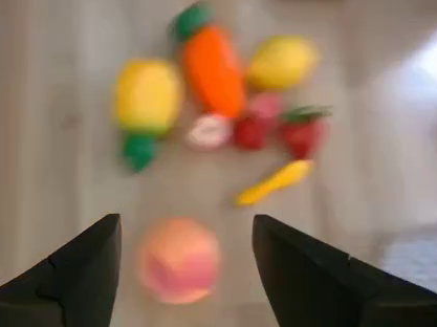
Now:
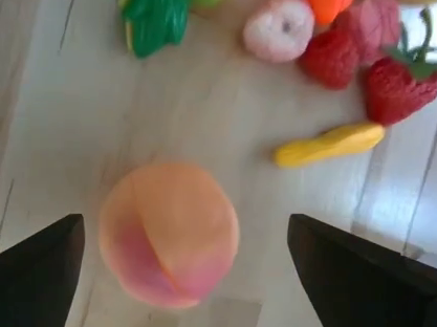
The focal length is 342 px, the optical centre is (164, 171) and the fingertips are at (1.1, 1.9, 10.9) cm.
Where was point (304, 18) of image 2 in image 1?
[216, 121]
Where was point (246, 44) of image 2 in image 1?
[190, 146]
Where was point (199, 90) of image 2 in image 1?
[176, 179]
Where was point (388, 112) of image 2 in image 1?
[303, 150]
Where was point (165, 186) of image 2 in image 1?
[165, 231]
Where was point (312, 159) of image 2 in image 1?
[261, 194]
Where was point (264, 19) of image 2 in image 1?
[195, 130]
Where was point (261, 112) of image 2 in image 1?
[219, 178]
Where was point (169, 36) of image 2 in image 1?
[146, 157]
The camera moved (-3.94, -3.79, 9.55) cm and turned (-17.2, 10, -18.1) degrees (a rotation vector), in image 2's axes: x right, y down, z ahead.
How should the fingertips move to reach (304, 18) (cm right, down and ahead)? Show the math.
In image 1: (216, 121)
Lens distortion: small
Without the rotation = (216, 121) rotated by (17.2, -10, 18.1) degrees = (189, 22)
Shift in x = 189 - 304 = -115 px
Pixels from centre = 189 - 164 = 25 px
Depth = (focal length * move right - pixels from centre * move ahead) / shift = (342 * (-3.94) - 25 * 9.55) / (-115) = (-1347.48 - 238.75) / (-115) = -1586.23 / (-115) = 13.8 cm
Right of the camera = (x - centre x) * depth / focal length = (304 - 164) * 13.8 / 342 = 5.6 cm
Down from the camera = (y - centre y) * depth / focal length = (18 - 171) * 13.8 / 342 = -6.2 cm
Offset = (right, down, depth) - fingertips = (5.6, -6.2, 13.8) - (1.1, 1.9, 10.9) = (4.5, -8.1, 2.9) cm
Between the fingers? no
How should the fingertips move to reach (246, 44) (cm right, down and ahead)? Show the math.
In image 1: (190, 146)
Lens distortion: small
Without the rotation = (190, 146) rotated by (17.2, -10, 18.1) degrees = (154, 39)
Shift in x = 154 - 246 = -92 px
Pixels from centre = 154 - 164 = -10 px
Depth = (focal length * move right - pixels from centre * move ahead) / shift = (342 * (-3.94) - (-10) * 9.55) / (-92) = (-1347.48 - (-95.5)) / (-92) = -1251.98 / (-92) = 13.6 cm
Right of the camera = (x - centre x) * depth / focal length = (246 - 164) * 13.6 / 342 = 3.3 cm
Down from the camera = (y - centre y) * depth / focal length = (44 - 171) * 13.6 / 342 = -5.1 cm
Offset = (right, down, depth) - fingertips = (3.3, -5.1, 13.6) - (1.1, 1.9, 10.9) = (2.2, -7.0, 2.7) cm
Between the fingers? no
